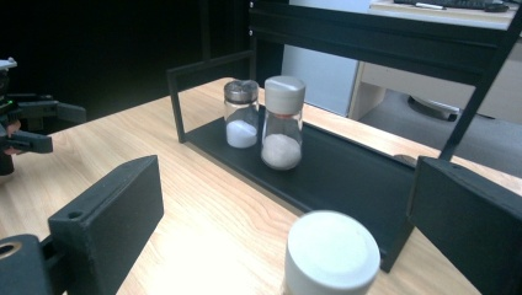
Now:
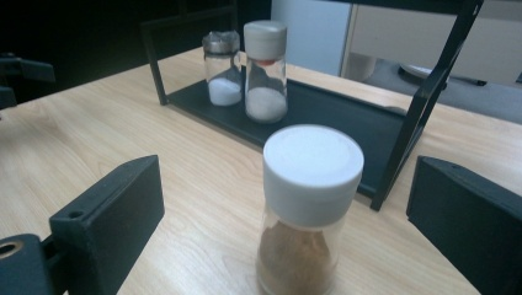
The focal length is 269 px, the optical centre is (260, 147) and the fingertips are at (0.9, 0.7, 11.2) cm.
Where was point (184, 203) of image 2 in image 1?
[199, 250]
